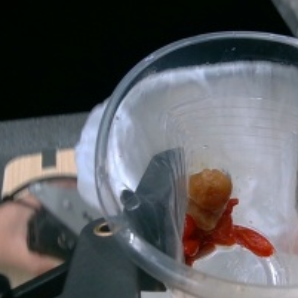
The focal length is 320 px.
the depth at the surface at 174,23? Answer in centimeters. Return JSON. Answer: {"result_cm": 102.2}
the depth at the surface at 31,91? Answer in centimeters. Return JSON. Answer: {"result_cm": 123.5}
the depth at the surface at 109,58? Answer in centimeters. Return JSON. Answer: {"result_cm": 112.0}
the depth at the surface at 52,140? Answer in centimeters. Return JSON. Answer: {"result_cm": 146.3}
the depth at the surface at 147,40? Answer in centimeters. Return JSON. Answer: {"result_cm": 106.7}
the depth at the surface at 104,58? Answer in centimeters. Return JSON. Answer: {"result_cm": 112.1}
